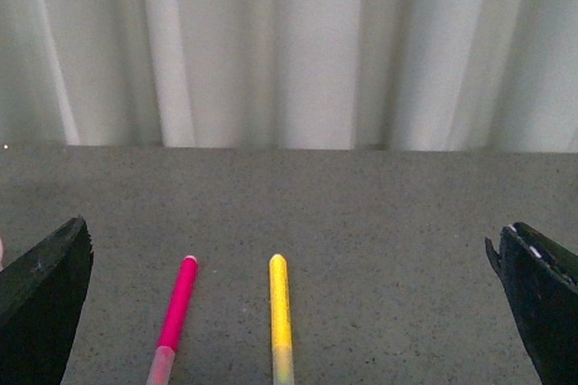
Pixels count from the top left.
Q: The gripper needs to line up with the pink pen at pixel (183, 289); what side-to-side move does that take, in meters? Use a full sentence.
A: Taken left-right from the claw, the pink pen at pixel (183, 289) is located 0.063 meters to the left.
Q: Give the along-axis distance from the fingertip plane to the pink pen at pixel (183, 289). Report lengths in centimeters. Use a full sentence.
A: The fingertips would draw even with the pink pen at pixel (183, 289) after a forward move of 22.4 centimeters.
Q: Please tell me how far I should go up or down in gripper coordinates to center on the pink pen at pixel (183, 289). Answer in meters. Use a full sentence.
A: The TCP, moving up or down in the end effector's frame to center on the pink pen at pixel (183, 289), needs to go 0.270 meters down.
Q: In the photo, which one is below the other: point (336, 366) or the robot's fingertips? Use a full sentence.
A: Point (336, 366) appears below the robot's fingertips in the photo.
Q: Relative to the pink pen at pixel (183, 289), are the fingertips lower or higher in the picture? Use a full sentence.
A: The fingertips are higher in the picture.
